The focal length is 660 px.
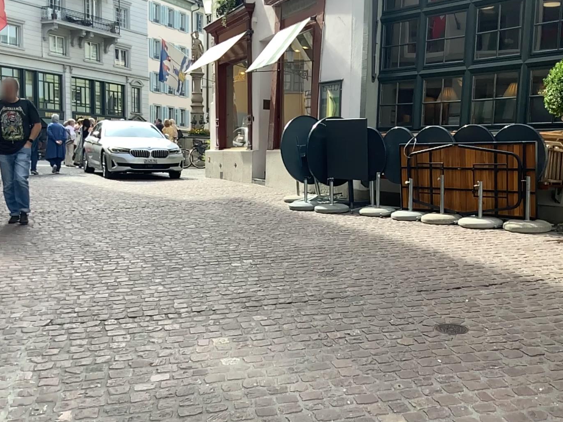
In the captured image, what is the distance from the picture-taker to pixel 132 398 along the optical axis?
9.54 feet

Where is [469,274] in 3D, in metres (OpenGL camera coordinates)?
(1.40, -0.47, -4.83)

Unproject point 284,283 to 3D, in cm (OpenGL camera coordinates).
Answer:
(2, -53, -471)

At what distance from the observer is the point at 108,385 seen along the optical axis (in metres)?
3.05

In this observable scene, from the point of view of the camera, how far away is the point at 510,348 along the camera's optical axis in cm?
331

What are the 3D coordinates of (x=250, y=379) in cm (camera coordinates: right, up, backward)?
(-15, -79, -306)

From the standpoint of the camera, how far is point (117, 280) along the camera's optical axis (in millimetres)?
4948

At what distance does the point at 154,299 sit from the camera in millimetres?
4437

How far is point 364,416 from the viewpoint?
2649 mm

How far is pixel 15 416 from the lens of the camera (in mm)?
2758

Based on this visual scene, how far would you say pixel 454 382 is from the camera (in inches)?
116

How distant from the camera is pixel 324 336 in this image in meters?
3.60
